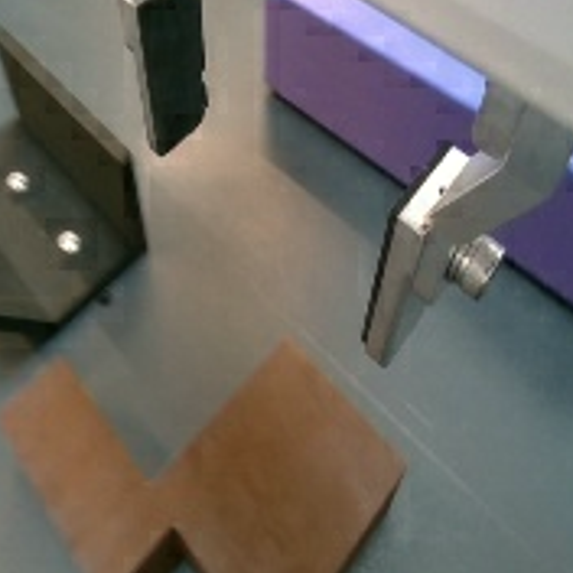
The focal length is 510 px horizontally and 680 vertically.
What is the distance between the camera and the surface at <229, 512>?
17.1 cm
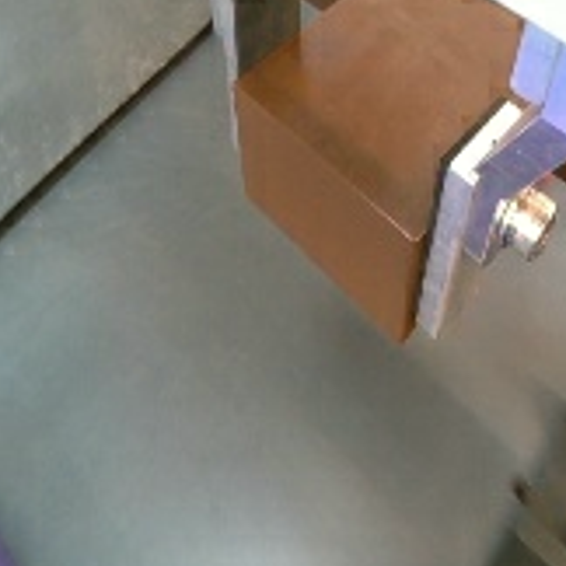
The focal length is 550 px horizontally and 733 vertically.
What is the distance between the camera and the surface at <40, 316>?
28.4 cm
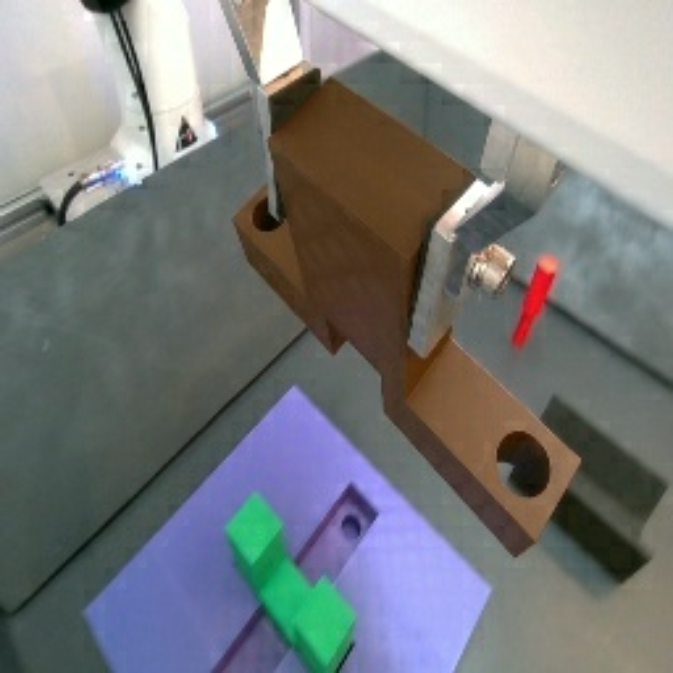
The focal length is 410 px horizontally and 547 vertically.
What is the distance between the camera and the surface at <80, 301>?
39.6 cm
